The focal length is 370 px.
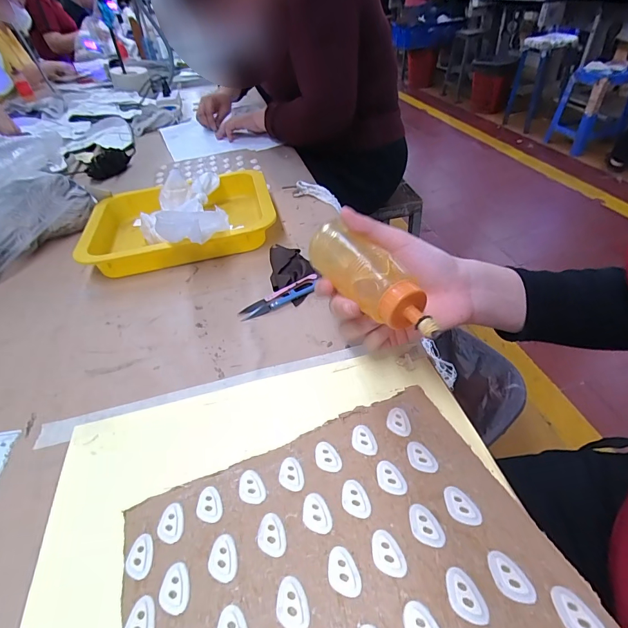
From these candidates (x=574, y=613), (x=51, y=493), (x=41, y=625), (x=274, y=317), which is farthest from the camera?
(x=274, y=317)

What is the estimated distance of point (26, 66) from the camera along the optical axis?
1543 millimetres

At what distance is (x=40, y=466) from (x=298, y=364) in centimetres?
22.1

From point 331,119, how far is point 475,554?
1.01 m

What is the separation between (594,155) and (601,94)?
1.015 feet

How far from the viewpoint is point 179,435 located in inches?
11.90

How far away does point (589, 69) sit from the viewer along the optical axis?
2.01m

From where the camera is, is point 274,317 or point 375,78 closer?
point 274,317

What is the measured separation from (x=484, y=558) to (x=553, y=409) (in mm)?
1044

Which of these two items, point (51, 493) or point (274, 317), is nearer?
point (51, 493)

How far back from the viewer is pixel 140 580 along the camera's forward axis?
22.5 centimetres

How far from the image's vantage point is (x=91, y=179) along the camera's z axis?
2.618ft

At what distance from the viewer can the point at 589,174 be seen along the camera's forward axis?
6.724ft

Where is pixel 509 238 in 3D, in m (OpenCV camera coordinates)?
(0.910, -0.351, 1.735)

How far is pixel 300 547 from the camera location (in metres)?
0.23

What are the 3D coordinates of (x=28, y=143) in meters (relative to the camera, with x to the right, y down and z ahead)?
(-0.346, -0.207, 0.444)

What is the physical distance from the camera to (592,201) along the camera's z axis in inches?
72.46

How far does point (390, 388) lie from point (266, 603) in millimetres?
175

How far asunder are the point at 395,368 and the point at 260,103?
114.5 centimetres

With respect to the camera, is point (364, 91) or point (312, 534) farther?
point (364, 91)

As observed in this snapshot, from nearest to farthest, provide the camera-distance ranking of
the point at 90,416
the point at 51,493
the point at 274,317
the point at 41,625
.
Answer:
the point at 41,625
the point at 51,493
the point at 90,416
the point at 274,317

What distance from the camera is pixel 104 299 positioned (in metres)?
0.43

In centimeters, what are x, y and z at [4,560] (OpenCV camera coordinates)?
(-20.5, 16.3, 24.6)
